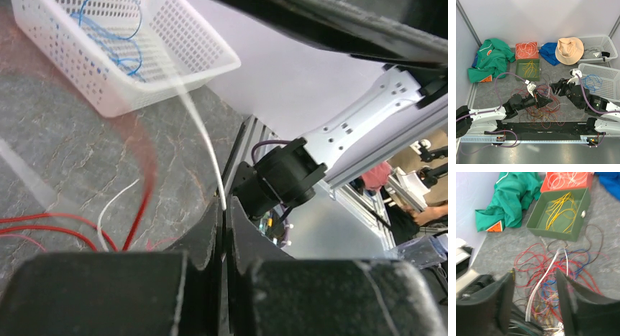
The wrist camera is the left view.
Find the real distance, not the image one, between pixel (251, 118) and pixel (432, 175).
A: 164.1 inches
B: 37.9 inches
C: 341.6 inches
D: 78.9 inches
B
In the actual world, pixel (141, 168) is how far from pixel (411, 118)?
A: 15.0 inches
B: 9.7 inches
C: 6.3 inches
D: 23.3 inches
D
Depth comparison between pixel (251, 118) and pixel (121, 113): which is farther?
A: pixel (251, 118)
B: pixel (121, 113)
A
